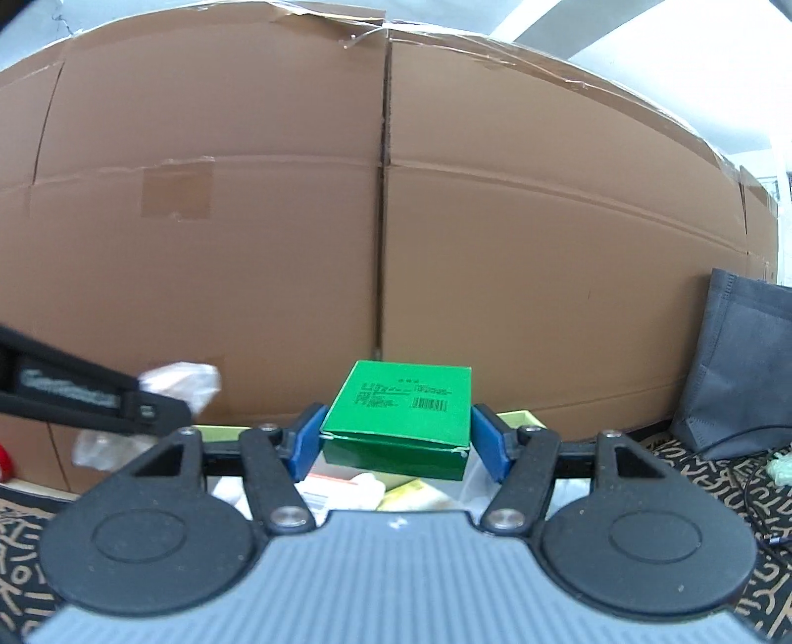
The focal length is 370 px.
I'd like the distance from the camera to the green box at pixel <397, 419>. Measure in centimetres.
Roughly 11.8 centimetres.
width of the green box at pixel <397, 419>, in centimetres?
4.7 centimetres, roughly.
